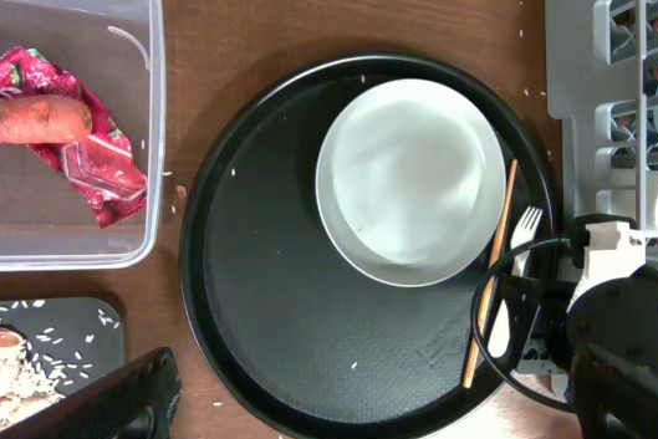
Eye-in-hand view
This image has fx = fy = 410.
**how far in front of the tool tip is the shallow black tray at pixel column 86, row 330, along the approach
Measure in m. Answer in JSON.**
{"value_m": 0.165}

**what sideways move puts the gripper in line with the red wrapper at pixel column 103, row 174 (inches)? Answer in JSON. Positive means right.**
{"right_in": -7.9}

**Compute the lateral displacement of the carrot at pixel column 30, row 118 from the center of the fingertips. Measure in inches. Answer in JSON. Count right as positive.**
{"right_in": -9.0}

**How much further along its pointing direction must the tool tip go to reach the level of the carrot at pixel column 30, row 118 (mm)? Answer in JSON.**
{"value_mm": 195}

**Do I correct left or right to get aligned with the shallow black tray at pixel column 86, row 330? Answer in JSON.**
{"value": "left"}

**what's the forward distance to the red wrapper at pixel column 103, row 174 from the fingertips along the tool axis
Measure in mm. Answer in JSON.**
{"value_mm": 209}

